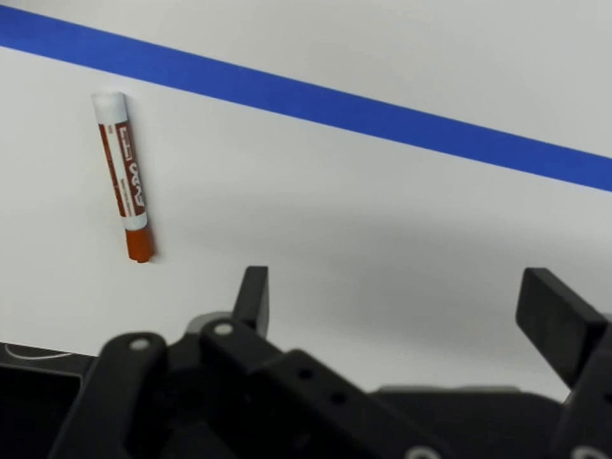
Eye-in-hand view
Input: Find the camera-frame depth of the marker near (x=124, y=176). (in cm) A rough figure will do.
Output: That's 32 centimeters.
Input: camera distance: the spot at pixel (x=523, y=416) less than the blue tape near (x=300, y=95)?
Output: yes
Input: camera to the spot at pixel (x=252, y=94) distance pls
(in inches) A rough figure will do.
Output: Close to 12 inches.
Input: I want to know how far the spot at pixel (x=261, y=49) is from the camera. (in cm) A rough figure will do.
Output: I'd estimate 30 centimeters.
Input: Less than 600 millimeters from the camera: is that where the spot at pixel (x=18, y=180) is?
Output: yes
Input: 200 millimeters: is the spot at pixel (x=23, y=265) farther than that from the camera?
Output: yes
